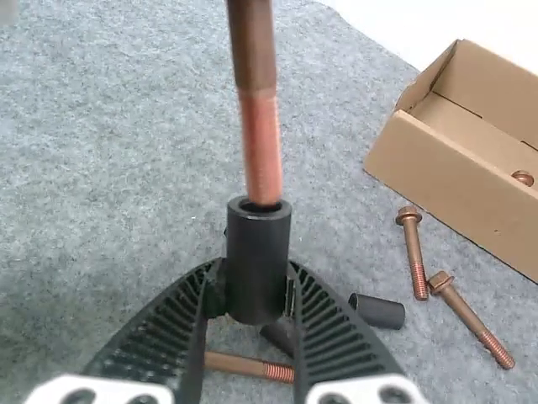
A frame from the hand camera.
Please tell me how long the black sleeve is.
around 39 mm
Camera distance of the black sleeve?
around 115 mm
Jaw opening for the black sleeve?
around 20 mm
